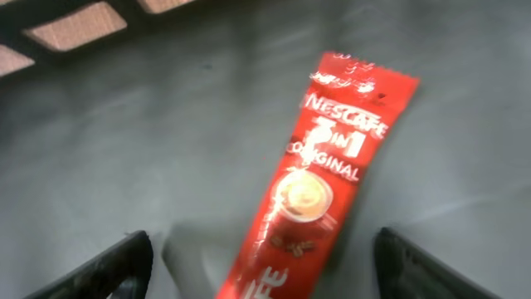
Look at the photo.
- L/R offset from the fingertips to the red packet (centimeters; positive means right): +3
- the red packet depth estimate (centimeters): 10
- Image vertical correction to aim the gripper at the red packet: up
